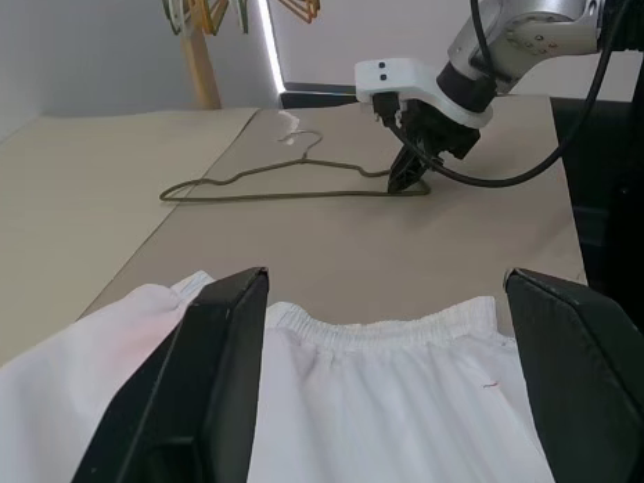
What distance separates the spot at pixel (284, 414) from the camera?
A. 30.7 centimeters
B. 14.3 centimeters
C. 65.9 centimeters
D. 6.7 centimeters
A. 30.7 centimeters
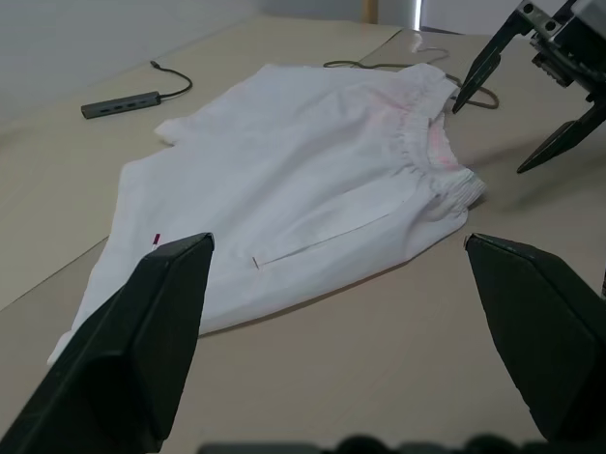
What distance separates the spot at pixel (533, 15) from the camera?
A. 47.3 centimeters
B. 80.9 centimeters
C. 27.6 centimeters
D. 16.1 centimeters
C. 27.6 centimeters
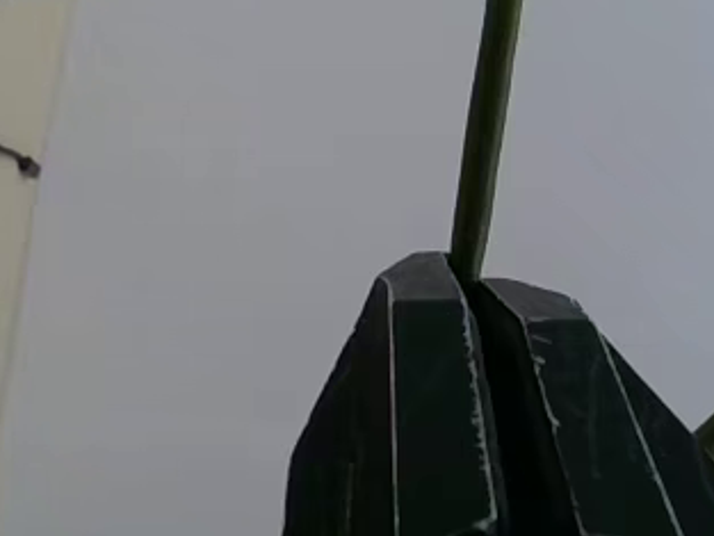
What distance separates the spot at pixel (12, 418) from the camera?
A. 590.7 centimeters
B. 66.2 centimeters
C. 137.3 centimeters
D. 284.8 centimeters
B. 66.2 centimeters
